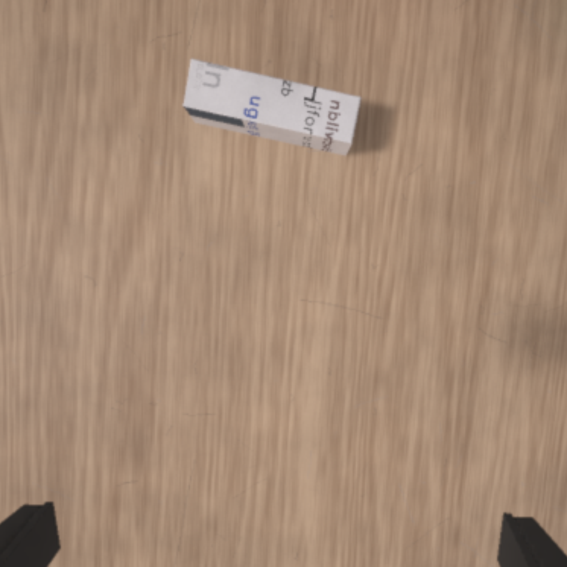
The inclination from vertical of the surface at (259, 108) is 90°.
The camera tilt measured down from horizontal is 87°.
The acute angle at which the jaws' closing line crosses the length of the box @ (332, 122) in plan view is 11°.
